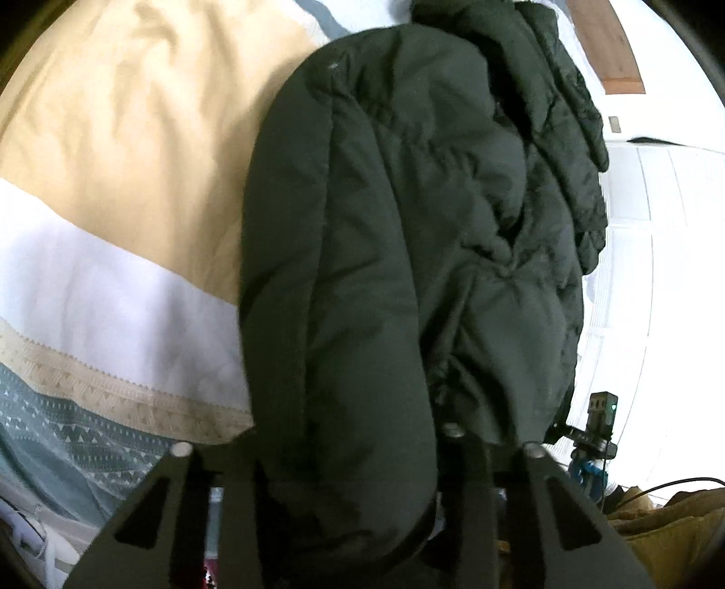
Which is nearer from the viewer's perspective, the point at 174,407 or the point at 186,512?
the point at 186,512

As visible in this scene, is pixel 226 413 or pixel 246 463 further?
pixel 226 413

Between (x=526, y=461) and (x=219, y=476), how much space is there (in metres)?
0.092

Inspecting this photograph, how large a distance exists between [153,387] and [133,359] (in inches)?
0.67

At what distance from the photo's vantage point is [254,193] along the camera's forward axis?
0.103m

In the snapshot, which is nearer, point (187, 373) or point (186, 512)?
point (186, 512)

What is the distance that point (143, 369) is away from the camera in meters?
0.102

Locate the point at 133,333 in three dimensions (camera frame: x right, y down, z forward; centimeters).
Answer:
(-10.6, 1.4, 9.9)

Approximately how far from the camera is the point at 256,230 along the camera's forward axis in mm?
100

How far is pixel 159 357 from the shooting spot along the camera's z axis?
108mm

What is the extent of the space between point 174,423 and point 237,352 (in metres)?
0.052

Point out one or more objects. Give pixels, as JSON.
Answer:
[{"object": "dark green padded jacket", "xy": [408, 227]}, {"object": "wooden headboard", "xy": [607, 45]}, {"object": "stand", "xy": [601, 422]}]

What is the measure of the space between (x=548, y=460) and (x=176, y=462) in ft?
0.370

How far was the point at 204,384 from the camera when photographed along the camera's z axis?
12.2 centimetres

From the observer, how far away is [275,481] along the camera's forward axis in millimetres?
68

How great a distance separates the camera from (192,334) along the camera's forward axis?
0.388 ft

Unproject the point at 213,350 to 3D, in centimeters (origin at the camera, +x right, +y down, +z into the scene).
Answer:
(-7.3, 2.3, 12.5)

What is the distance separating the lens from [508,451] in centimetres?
7.4
